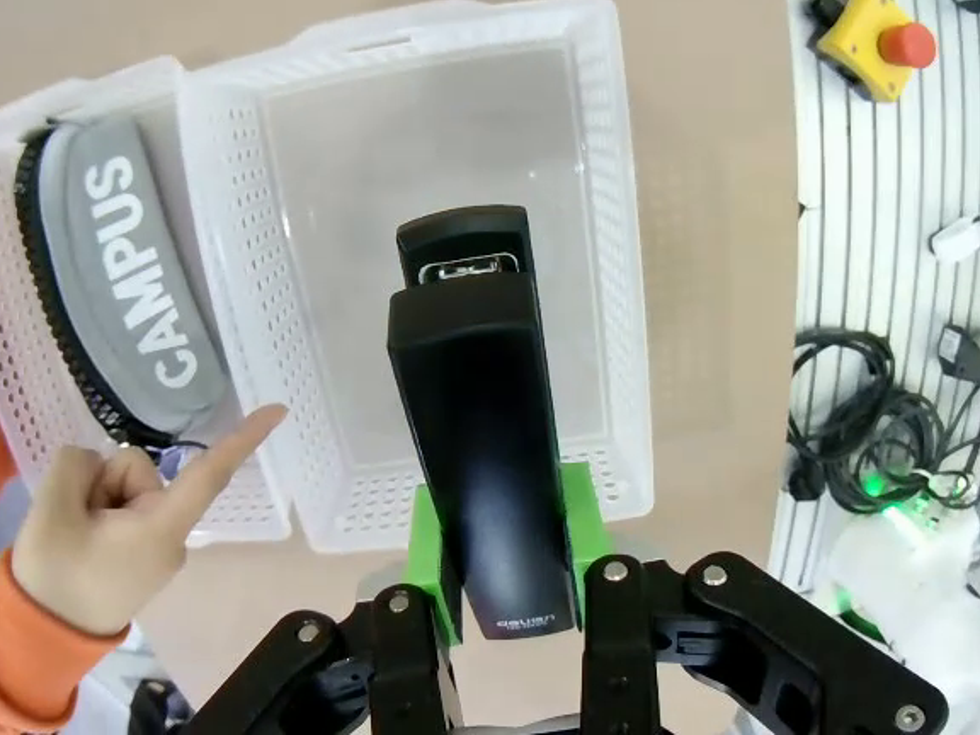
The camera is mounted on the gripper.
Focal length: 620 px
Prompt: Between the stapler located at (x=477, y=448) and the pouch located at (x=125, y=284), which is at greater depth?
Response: the pouch

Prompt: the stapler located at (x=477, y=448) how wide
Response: 27 millimetres

